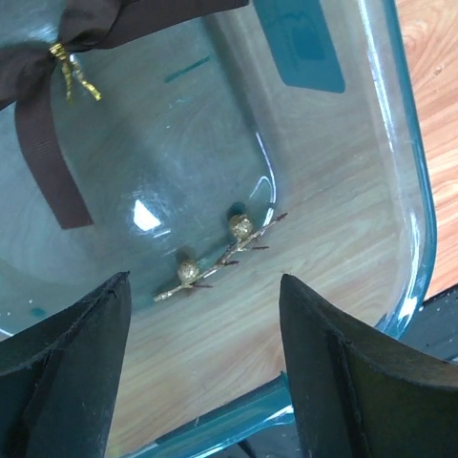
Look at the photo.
Starting at the brown ribbon bow near (5, 76) in the picture, which horizontal direction leads away from the small gold ball pick near (240, 224), left or right?
Left
In a mirrored copy of this image, which would be further left, the small gold ball pick near (240, 224) or the brown ribbon bow near (5, 76)?
The small gold ball pick
